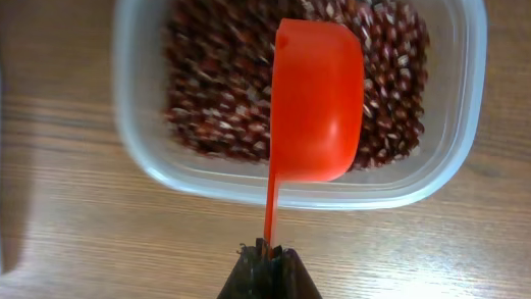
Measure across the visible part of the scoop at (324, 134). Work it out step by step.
Physical span: about 2.8 cm
Endpoints: (270, 131), (359, 136)
Span in the image = sqrt((359 - 270)^2 + (136 - 131)^2) = 89 px
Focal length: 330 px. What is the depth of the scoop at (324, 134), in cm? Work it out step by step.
Depth = focal length * physical span / span in the image = 330 * 2.8 / 89 = 10.4 cm
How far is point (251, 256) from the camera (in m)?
0.09
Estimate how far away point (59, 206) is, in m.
0.24
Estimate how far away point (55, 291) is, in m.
0.25
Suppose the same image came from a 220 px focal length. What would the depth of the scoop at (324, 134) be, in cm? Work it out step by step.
Depth = focal length * physical span / span in the image = 220 * 2.8 / 89 = 6.9 cm
